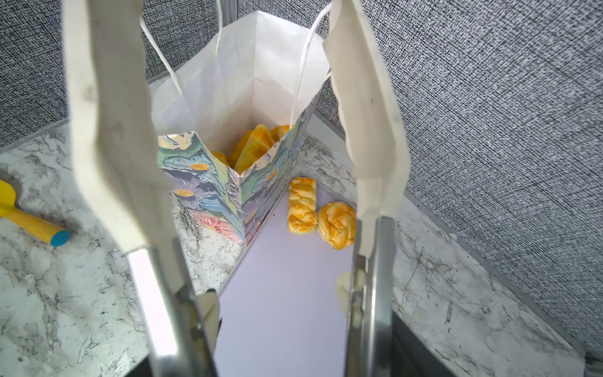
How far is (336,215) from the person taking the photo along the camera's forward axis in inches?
16.36

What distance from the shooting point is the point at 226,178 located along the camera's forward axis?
0.193 meters

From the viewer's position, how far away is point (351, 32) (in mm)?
86

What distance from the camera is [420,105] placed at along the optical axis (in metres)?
0.429

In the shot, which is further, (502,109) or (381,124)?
(502,109)

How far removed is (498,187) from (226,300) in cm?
55.6

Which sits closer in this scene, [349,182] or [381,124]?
[381,124]

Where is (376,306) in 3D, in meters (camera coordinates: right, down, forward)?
(0.025, 0.035, 0.062)

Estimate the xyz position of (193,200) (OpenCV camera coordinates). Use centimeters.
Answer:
(-13.9, 2.5, 29.7)

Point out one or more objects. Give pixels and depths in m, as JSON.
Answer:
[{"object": "braided stick", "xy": [301, 206], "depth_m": 0.407}, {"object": "round roll", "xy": [336, 223], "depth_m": 0.413}]

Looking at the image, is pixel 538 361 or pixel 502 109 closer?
pixel 502 109

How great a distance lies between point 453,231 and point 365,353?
0.611 metres

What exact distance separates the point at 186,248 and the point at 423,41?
54.1cm

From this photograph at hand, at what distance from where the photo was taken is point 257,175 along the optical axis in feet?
0.648

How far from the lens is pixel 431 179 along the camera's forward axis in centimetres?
50.1

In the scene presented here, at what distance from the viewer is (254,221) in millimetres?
327

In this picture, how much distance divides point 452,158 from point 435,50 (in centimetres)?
20.7

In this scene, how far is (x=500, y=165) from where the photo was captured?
396 mm
